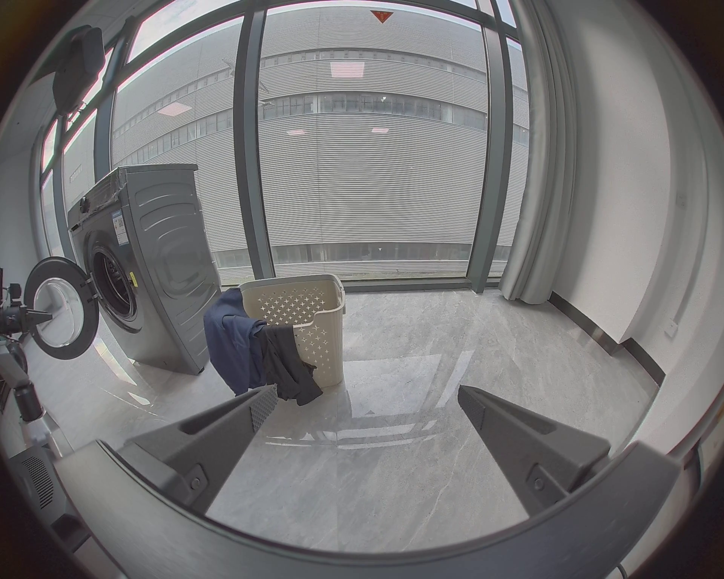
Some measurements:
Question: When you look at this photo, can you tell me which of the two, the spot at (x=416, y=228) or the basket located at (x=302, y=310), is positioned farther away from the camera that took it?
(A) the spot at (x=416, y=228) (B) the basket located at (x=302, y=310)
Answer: (A) the spot at (x=416, y=228)

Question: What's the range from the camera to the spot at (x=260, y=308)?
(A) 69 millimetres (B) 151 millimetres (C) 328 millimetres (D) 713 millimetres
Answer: (D) 713 millimetres

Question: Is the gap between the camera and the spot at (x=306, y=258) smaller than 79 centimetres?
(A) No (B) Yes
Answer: (A) No

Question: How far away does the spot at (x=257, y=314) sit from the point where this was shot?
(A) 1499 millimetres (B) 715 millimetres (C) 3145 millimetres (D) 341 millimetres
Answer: (B) 715 millimetres

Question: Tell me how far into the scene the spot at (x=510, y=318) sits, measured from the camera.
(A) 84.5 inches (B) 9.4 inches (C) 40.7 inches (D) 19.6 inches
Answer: (C) 40.7 inches

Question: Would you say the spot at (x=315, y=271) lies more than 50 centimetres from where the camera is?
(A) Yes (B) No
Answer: (A) Yes

